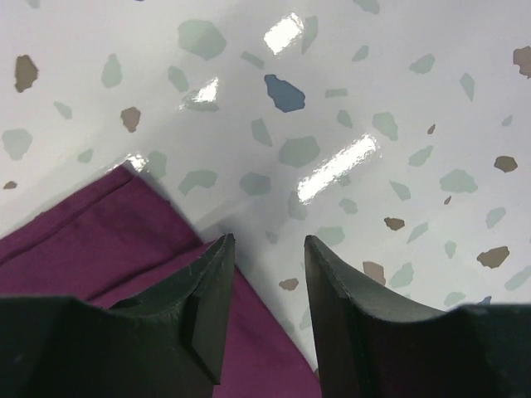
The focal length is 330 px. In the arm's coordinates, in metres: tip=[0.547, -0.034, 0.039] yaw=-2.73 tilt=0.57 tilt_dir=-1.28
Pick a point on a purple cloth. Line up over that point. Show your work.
Purple cloth: pixel (114, 238)
Spot straight below the gripper: (266, 224)
Gap right in the picture ≈ -0.077 m
Gap up in the picture ≈ -0.004 m
Picture right, in the arm's axes = (cos(yaw), sin(yaw)) = (cos(-2.73), sin(-2.73)) = (-0.916, -0.400)
Picture up, in the arm's axes = (-sin(yaw), cos(yaw)) = (0.400, -0.916)
Move = gap right × picture right + gap up × picture up = -0.077 × (-0.916, -0.400) + (-0.004) × (0.400, -0.916) = (0.069, 0.034) m
Target = tip + move = (0.547, -0.034) + (0.069, 0.034) = (0.616, 0.000) m
Distance to move = √(0.069² + 0.034²) = 0.077 m
Lined up before moving (within 0.02 m)? 0.077 ≥ 0.02, so no
